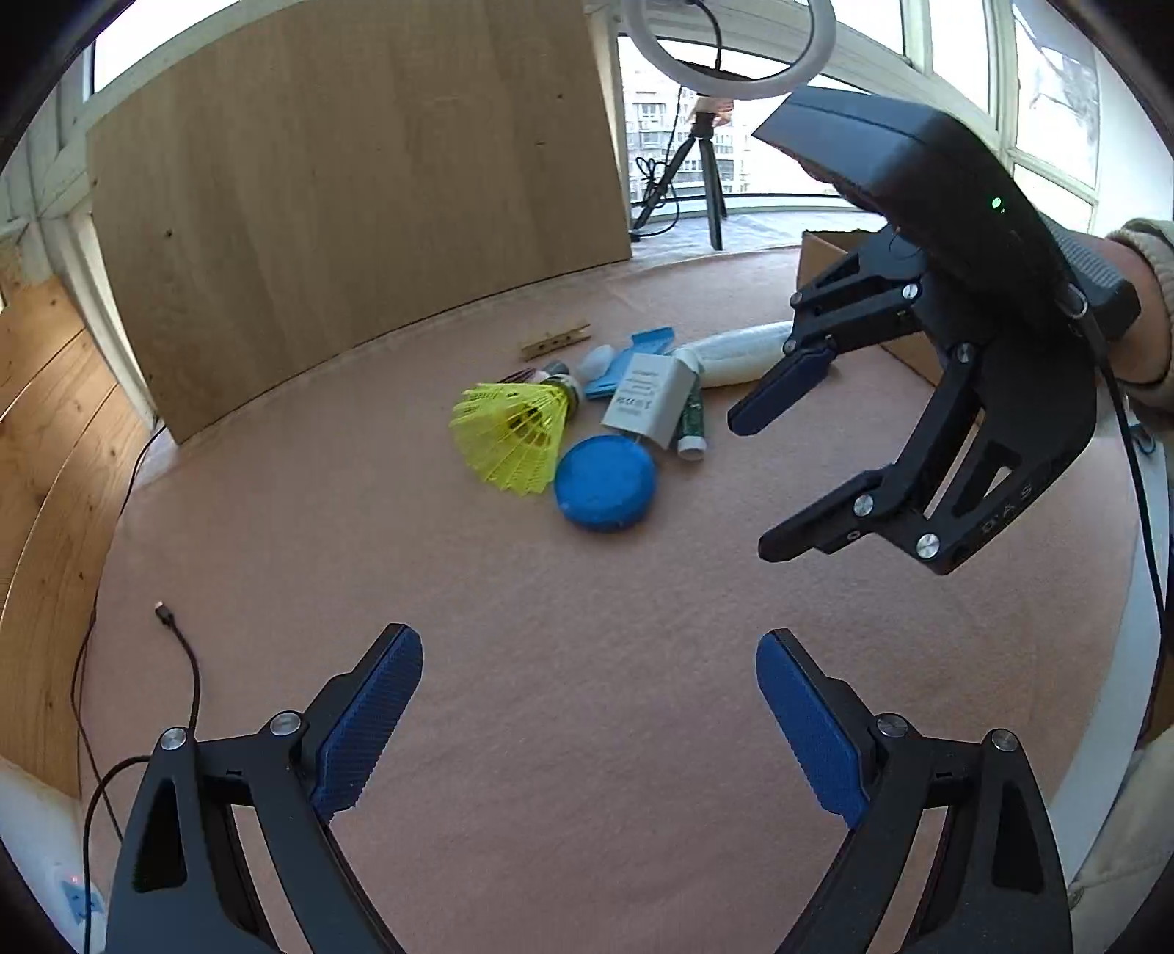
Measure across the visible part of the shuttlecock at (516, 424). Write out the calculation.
Physical span ≈ 5.7 cm
Opposite edges: (457, 404), (560, 440)
Apparent span = √((560 − 457)² + (440 − 404)²) = 109 px
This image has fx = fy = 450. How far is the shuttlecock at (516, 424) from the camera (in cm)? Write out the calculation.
Distance = focal length × physical span ÷ apparent span = 450 × 5.7 ÷ 109 = 23.5 cm
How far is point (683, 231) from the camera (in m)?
0.530
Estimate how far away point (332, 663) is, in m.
0.175
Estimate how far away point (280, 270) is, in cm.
30.8
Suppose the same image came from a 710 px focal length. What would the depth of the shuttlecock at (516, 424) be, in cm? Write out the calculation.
Distance = focal length × physical span ÷ apparent span = 710 × 5.7 ÷ 109 = 37.1 cm
